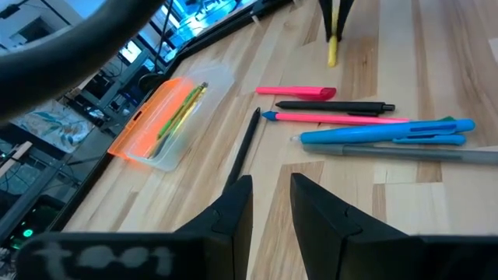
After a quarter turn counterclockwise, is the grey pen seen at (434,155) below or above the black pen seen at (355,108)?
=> above
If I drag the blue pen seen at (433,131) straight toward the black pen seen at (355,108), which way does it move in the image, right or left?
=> left
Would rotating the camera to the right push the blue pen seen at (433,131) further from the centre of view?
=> no
